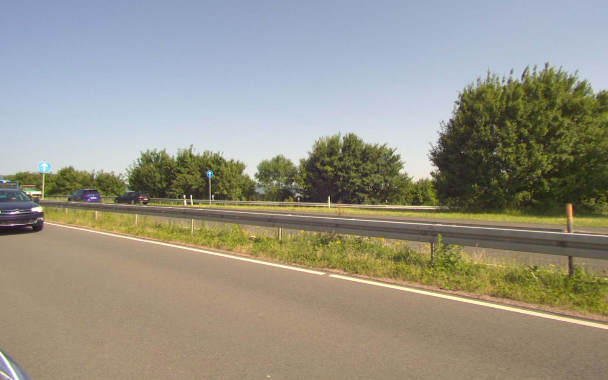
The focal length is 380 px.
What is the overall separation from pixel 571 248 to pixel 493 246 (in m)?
0.98

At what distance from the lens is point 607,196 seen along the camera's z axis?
2801 centimetres

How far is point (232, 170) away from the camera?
47.5 meters

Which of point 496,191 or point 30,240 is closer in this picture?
point 30,240

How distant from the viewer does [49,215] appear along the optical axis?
63.0ft

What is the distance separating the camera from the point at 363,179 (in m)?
44.3

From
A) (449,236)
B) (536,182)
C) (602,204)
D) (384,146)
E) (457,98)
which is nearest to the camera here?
(449,236)

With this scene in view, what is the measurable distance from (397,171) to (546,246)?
40763 mm

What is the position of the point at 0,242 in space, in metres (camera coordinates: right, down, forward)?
(-8.41, 1.41, 10.58)

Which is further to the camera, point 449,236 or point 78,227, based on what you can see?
point 78,227

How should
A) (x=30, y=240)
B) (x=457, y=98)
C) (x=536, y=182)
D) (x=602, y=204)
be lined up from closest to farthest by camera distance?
(x=30, y=240)
(x=536, y=182)
(x=602, y=204)
(x=457, y=98)

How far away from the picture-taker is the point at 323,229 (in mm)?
8041

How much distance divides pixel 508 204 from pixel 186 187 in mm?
38974

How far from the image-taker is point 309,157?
1867 inches

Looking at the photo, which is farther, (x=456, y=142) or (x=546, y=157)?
(x=456, y=142)

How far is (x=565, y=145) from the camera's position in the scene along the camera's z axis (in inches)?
933

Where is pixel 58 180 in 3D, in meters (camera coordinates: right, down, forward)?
(-45.21, -1.71, 69.93)

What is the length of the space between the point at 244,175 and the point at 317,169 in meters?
10.8

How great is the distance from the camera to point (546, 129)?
2322cm

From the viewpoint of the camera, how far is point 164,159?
50.6m

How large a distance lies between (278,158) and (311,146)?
15.9ft

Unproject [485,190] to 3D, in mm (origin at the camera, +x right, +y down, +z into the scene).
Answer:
(12981, 8, 26759)

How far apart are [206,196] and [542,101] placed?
4016 cm
